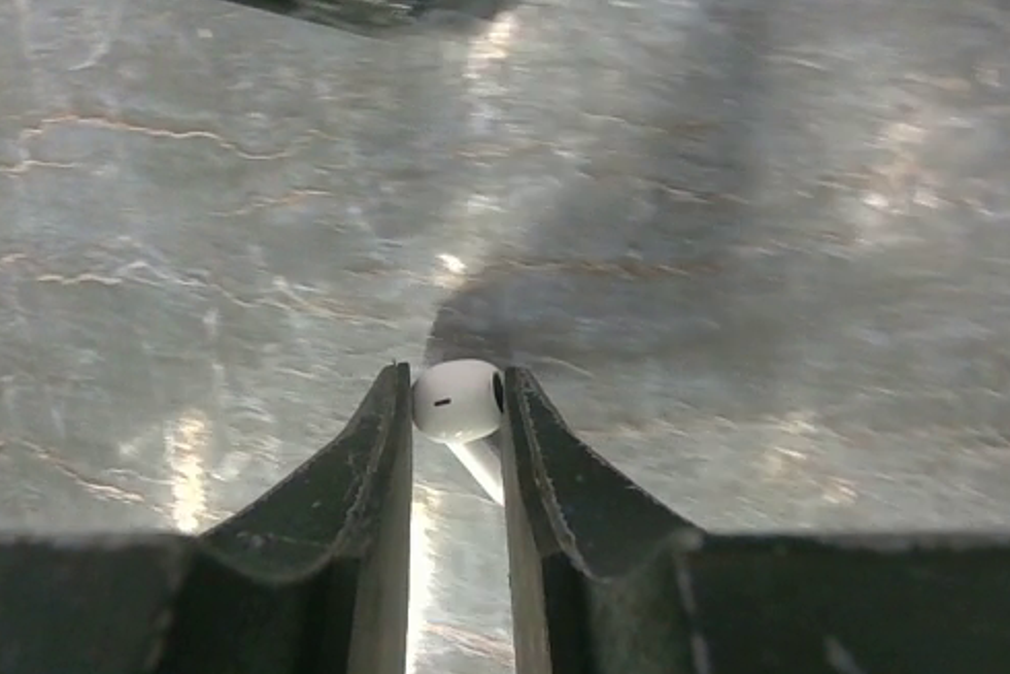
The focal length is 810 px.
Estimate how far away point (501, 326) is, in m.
0.154
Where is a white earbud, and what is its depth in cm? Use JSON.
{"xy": [456, 394], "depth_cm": 14.3}
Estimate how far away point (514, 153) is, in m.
0.142
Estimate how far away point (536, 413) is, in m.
0.117
